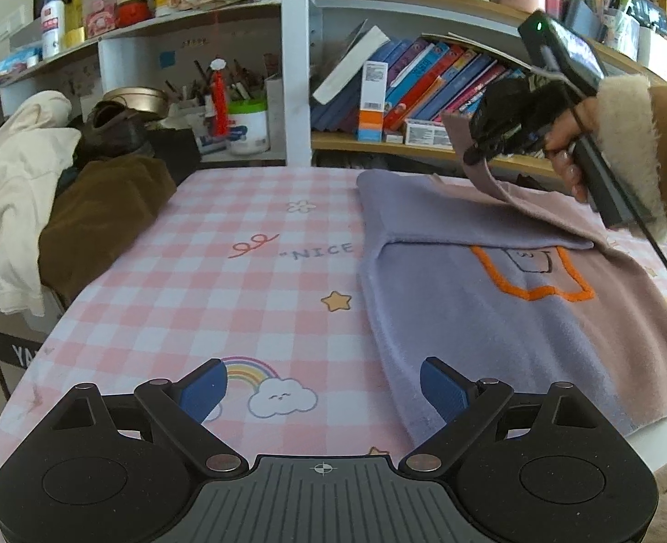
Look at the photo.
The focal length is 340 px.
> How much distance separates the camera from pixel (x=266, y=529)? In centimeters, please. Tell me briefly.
In camera coordinates, pixel (x=266, y=529) has a depth of 4.2 centimeters.
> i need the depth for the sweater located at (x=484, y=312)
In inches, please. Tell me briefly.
Measured from the camera, the sweater located at (x=484, y=312) is 10.6 inches away.
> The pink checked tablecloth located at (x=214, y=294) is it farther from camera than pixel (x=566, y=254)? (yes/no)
no
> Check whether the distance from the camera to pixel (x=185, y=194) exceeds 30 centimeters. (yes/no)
yes
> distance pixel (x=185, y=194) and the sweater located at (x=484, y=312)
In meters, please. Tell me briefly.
The direct distance between pixel (x=185, y=194) and the sweater located at (x=484, y=312) works out to 0.430 meters.
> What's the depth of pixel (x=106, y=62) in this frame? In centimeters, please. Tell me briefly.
In this image, the depth of pixel (x=106, y=62) is roughly 48.6 centimeters.
